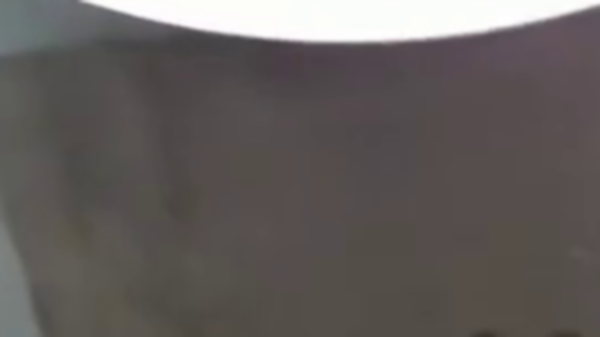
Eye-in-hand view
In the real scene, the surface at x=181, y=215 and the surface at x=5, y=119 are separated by 3.9 centimetres, point to point.
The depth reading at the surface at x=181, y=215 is 16.0 centimetres.
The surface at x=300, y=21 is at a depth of 11.1 centimetres.
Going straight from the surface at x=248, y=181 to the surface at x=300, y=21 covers 5.2 centimetres.
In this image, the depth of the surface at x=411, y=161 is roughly 14.9 centimetres.
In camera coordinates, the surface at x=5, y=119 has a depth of 16.1 centimetres.
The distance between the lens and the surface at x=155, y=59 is 15.4 centimetres.
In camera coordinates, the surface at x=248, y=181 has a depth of 15.6 centimetres.
